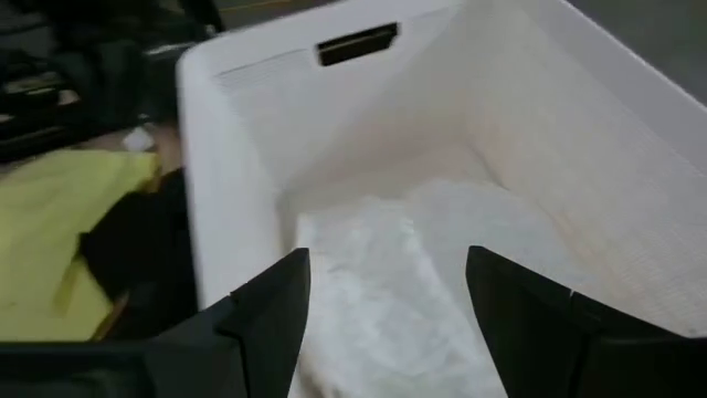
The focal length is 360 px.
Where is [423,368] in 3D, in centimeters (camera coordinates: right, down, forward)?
(4.5, 12.1, 25.4)

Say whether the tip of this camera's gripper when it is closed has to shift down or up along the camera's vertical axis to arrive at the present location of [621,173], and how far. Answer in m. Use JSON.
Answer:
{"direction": "up", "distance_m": 0.038}

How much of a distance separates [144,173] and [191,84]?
0.269 metres

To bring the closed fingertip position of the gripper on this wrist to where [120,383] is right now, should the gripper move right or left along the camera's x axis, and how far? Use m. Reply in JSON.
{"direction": "left", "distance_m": 0.034}

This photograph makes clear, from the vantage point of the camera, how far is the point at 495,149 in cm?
42.2

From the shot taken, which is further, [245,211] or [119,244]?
[119,244]

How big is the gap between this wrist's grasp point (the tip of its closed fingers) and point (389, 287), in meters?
0.183

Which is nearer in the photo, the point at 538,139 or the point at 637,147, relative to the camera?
the point at 637,147

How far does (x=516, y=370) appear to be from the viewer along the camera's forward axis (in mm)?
79

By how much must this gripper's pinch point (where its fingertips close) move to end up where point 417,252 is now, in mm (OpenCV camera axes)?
(35, 26, 184)

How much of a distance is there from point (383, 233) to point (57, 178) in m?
0.455

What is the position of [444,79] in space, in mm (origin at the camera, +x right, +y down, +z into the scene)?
(91, -130, 387)

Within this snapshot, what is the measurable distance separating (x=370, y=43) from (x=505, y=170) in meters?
0.213

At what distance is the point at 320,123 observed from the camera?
0.374 m

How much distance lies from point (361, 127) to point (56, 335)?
399 mm

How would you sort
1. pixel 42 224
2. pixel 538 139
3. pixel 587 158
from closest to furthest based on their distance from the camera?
pixel 587 158 < pixel 538 139 < pixel 42 224

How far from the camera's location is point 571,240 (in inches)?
12.97

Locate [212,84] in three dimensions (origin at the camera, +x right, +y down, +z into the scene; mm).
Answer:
(-124, -95, 296)

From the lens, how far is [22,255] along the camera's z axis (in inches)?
15.76

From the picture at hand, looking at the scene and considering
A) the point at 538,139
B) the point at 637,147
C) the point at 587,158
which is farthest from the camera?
the point at 538,139

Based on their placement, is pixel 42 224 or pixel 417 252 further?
pixel 42 224

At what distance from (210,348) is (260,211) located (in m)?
0.294

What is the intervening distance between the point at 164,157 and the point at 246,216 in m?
0.304

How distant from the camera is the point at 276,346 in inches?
2.90

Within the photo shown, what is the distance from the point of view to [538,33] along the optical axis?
1.008 feet

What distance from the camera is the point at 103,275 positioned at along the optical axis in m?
0.389

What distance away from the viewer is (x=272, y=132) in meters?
0.359
